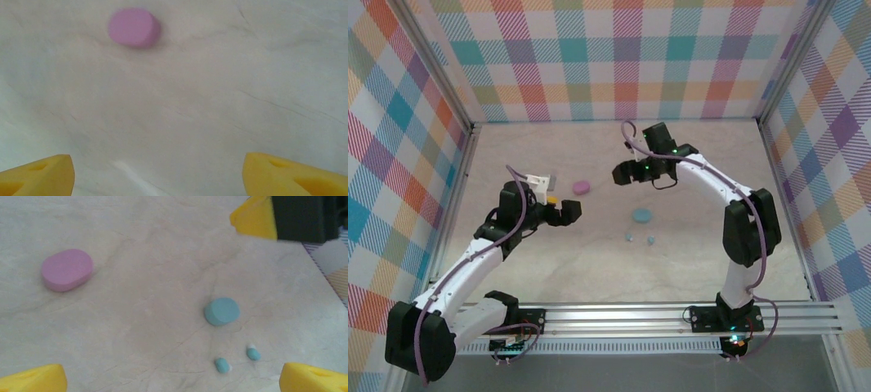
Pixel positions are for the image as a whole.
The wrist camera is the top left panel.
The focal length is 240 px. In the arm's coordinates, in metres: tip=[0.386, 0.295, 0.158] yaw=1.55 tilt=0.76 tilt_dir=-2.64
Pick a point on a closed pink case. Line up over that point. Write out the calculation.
Closed pink case: at (133, 28)
Going straight down, the gripper lands at: (223, 140)
Gap right in the image ≈ -0.082 m
Gap up in the image ≈ 0.116 m
Image right, in the arm's axes = (cos(yaw), sin(yaw)) = (cos(1.55), sin(1.55)) = (0.021, 1.000)
Image up, in the arm's axes = (-sin(yaw), cos(yaw)) = (-1.000, 0.021)
Move = gap right × image right + gap up × image up = -0.082 × (0.021, 1.000) + 0.116 × (-1.000, 0.021) = (-0.118, -0.080) m
Goal = tip + move = (0.386, 0.295) + (-0.118, -0.080) = (0.268, 0.215) m
Distance to move = √((-0.118)² + (-0.080)²) = 0.143 m
Lined up to begin with (within 0.02 m)? 0.143 ≥ 0.02, so no
